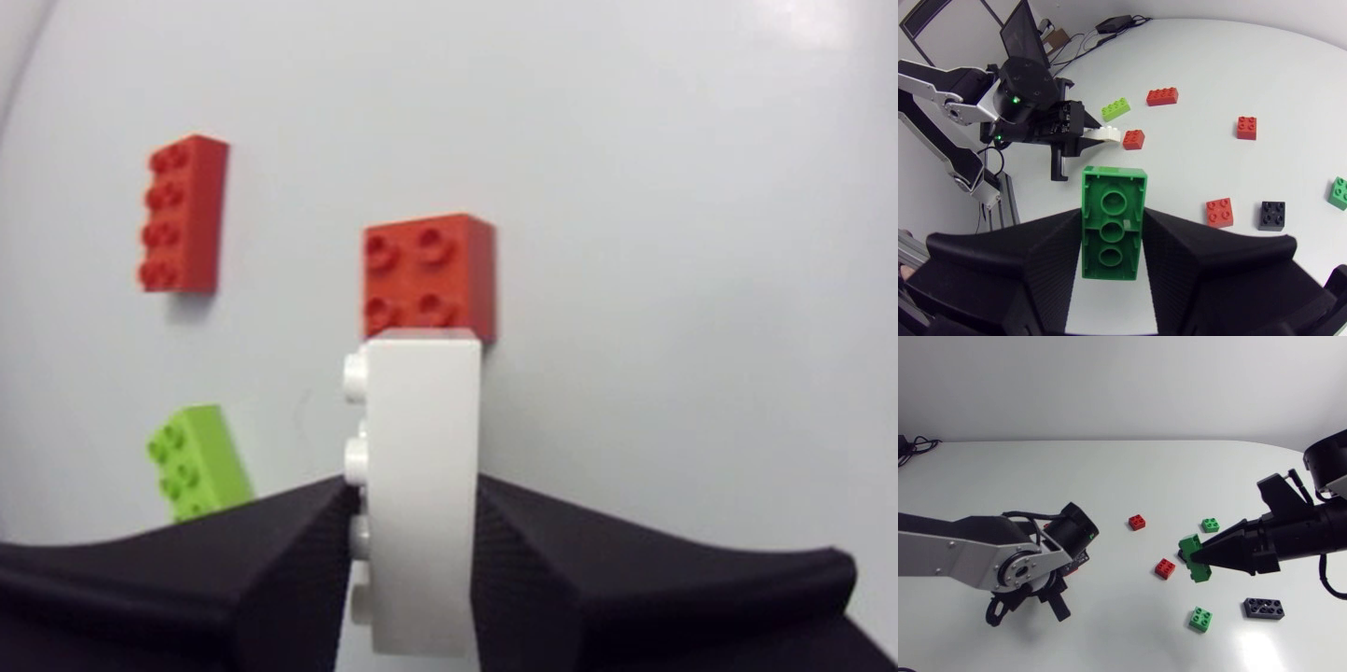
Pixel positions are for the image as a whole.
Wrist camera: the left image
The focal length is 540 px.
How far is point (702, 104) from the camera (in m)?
0.112
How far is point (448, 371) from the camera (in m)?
0.096
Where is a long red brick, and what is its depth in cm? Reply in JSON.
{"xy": [183, 212], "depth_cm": 19.3}
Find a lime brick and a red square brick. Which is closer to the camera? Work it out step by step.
Lime brick: pixel (199, 459), depth ≈ 18.7 cm
Red square brick: pixel (431, 275), depth ≈ 13.3 cm
Comparison: 13.3 < 18.7
Answer: red square brick
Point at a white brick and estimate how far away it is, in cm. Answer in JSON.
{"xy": [414, 430], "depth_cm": 9.9}
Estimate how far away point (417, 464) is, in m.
0.101
